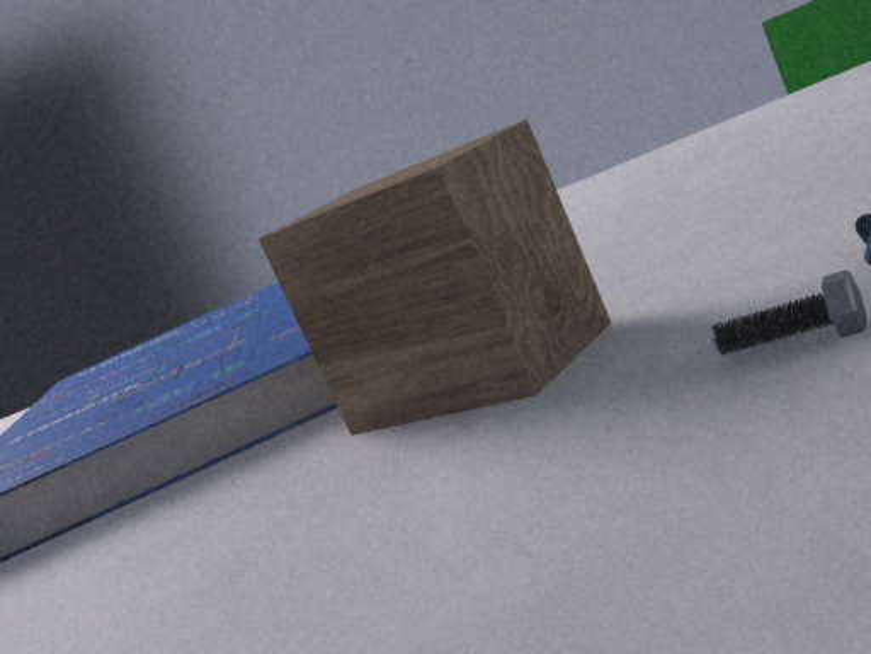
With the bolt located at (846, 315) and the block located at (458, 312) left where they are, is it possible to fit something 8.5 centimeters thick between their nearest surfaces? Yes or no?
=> no
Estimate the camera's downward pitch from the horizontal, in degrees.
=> 11
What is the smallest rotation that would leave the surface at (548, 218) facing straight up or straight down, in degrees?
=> 90
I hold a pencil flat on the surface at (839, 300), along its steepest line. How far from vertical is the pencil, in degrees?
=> 30
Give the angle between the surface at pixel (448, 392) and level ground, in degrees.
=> 90
